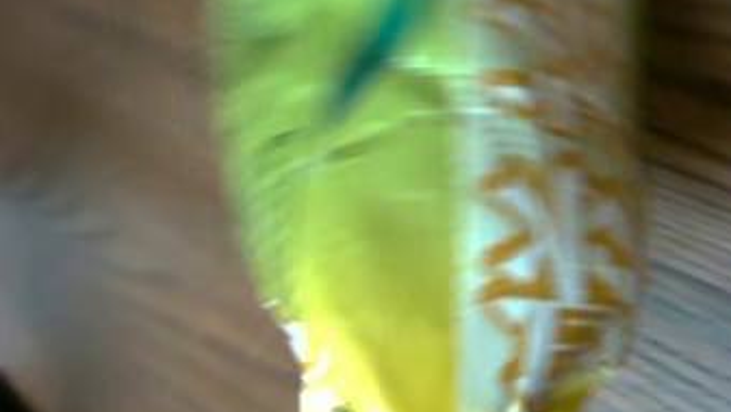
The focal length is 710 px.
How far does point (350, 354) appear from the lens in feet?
0.259

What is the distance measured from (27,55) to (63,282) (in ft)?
0.370

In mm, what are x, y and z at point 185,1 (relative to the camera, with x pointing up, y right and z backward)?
(63, -55, -218)

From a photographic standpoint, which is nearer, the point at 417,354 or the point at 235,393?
the point at 417,354

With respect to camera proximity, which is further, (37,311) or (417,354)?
(37,311)

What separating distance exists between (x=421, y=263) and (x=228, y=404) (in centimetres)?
20.2

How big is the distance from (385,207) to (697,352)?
0.079m

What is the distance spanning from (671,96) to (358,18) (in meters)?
0.058

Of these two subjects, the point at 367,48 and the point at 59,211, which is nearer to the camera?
the point at 367,48

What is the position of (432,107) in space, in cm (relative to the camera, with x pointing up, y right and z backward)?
(1.3, 0.9, -9.3)

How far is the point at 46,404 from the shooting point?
1.406 feet

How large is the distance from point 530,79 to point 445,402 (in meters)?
0.046

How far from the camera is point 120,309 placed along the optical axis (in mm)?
312

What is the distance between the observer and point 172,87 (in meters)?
0.235

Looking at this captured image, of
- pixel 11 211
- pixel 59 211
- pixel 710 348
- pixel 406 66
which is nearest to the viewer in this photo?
pixel 406 66

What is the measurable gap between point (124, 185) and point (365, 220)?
212 millimetres

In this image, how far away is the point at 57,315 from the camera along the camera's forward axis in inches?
14.59

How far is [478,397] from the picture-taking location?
0.074 meters

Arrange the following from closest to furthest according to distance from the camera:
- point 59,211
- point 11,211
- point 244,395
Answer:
point 244,395 → point 59,211 → point 11,211

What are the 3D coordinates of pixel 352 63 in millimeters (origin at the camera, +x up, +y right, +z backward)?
(20, -2, -102)

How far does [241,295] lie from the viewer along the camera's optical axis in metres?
0.239

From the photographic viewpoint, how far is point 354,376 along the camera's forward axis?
0.254 feet

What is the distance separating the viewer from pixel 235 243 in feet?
0.764
